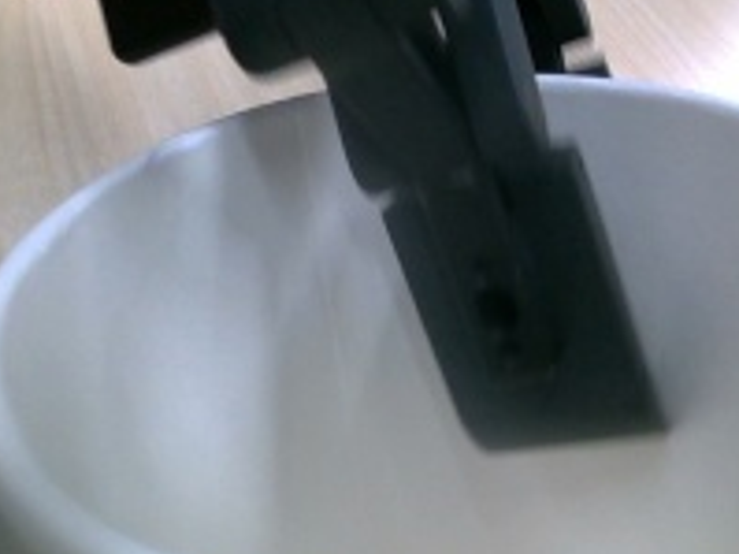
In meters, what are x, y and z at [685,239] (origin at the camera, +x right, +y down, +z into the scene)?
(0.038, -0.005, 0.098)

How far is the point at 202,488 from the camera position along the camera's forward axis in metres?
0.089

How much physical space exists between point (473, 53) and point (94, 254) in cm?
4.3

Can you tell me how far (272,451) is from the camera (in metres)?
0.096

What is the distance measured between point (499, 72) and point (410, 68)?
1.0 centimetres

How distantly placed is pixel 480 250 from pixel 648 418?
0.079 ft

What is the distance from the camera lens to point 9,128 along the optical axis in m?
0.196

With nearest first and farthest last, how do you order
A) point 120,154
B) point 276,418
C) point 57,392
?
point 57,392 → point 276,418 → point 120,154

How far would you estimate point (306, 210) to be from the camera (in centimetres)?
9.7

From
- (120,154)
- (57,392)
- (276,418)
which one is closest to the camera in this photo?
(57,392)

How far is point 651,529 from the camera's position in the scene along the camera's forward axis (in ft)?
0.312

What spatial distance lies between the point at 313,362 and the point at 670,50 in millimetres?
327

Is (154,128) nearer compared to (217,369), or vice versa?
(217,369)

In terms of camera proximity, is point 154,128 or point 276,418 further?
point 154,128

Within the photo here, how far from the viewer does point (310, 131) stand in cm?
9.7

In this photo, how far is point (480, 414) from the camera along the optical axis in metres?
0.085

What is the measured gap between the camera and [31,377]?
2.75 inches

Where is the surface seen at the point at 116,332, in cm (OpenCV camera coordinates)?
(-2.6, 0.6, 8.4)

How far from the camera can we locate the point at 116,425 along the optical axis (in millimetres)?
81

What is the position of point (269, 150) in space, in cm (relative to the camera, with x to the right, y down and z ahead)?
(-1.2, -1.5, 9.6)

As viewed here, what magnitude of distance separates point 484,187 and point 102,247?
0.131 ft
